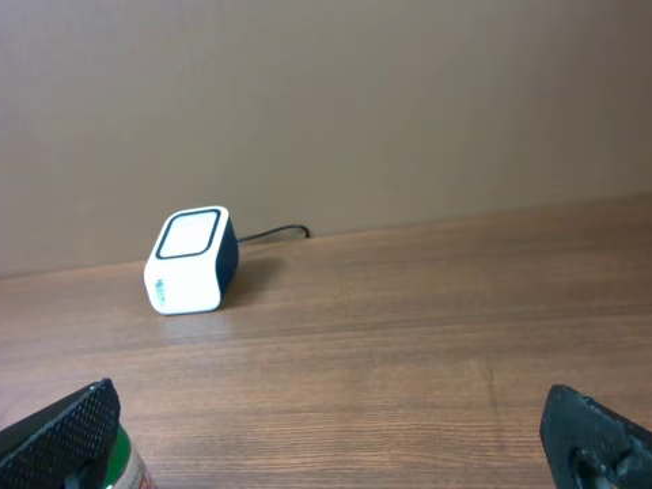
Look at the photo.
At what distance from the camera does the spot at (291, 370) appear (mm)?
about 396 mm
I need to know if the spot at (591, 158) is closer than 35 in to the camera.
yes
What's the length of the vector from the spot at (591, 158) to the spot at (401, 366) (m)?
about 0.397 m
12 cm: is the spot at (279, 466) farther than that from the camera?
yes
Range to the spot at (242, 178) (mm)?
about 624 mm
